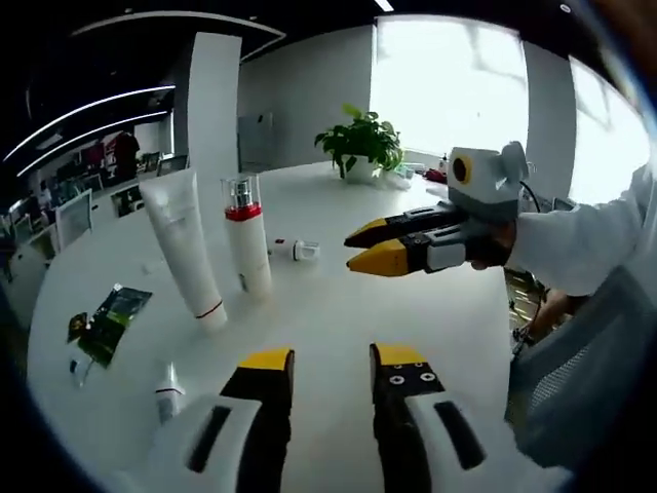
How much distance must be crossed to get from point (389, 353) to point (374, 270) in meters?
0.086

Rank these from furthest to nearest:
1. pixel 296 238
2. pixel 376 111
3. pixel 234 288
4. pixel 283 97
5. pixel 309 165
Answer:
pixel 283 97
pixel 376 111
pixel 309 165
pixel 296 238
pixel 234 288

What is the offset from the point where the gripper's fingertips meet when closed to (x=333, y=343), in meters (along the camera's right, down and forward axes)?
(0.003, 0.058, 0.103)

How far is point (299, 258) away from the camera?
1.220 ft

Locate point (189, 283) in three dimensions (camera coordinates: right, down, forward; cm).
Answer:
(-14.5, 3.8, 18.4)

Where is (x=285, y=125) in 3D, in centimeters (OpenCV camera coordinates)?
(-64.7, -168.3, 264.1)

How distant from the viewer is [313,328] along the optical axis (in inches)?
9.71

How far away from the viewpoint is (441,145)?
1910mm

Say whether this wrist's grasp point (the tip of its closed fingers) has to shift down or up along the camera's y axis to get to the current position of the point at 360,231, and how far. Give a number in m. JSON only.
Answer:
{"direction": "up", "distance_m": 0.066}

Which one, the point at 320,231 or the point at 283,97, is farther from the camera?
the point at 283,97

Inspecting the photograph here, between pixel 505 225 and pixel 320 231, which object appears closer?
pixel 505 225

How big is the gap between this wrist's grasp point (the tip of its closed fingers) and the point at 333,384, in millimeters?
102

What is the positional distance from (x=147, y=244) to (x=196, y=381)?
420mm

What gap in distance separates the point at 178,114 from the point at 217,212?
8.637ft

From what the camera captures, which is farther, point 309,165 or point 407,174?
point 309,165

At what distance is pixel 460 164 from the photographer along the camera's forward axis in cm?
16.3

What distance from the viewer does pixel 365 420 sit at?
147 millimetres

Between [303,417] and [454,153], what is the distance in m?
0.281

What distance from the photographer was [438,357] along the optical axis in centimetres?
20.4

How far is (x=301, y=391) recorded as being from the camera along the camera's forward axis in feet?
0.568

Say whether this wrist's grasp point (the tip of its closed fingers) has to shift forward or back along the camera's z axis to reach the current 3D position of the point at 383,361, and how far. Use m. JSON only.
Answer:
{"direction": "back", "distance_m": 0.040}

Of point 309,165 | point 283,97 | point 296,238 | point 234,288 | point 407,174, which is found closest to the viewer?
point 234,288

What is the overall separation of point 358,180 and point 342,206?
1.139 feet

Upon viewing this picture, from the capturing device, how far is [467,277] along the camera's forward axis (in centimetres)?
33.8

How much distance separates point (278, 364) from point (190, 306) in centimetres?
17.3

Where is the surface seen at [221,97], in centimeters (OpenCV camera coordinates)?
(-138.6, -186.6, 196.1)

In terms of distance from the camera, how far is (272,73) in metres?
2.394
